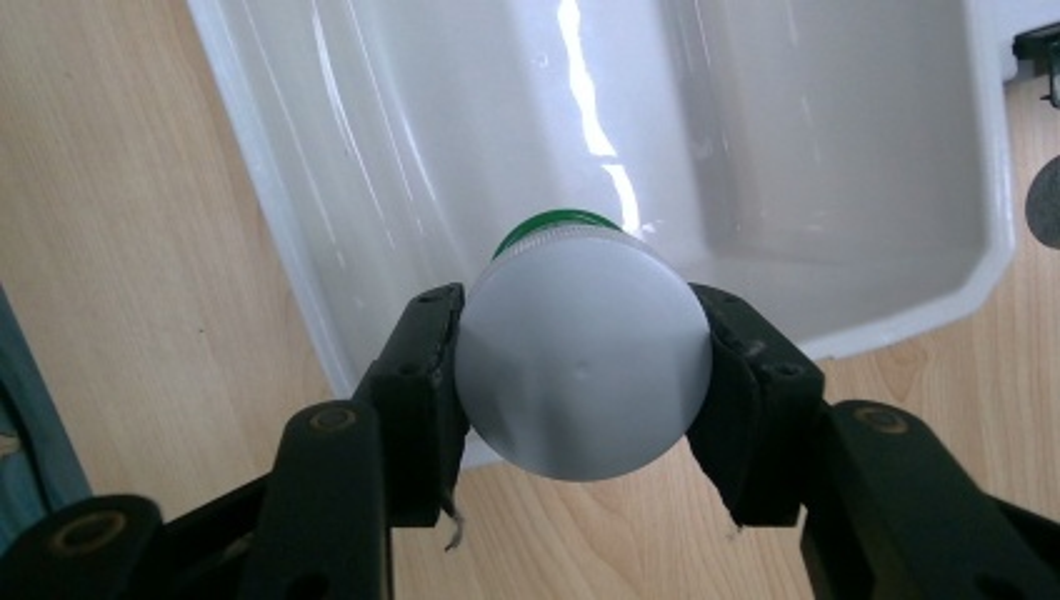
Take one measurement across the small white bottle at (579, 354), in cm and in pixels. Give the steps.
Physical size ≈ 4.1 cm
Edge pixels: (491, 443), (668, 266)
Size in the image = √((668 - 491)² + (443 - 266)²) = 250 px
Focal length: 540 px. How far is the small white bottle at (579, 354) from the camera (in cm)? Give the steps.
Depth = focal length · physical size / size in the image = 540 · 4.1 / 250 = 8.9 cm
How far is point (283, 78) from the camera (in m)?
0.24
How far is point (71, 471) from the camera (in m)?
0.27
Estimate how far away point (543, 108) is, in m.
0.25
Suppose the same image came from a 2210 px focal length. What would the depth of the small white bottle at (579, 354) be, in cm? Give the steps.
Depth = focal length · physical size / size in the image = 2210 · 4.1 / 250 = 36.2 cm
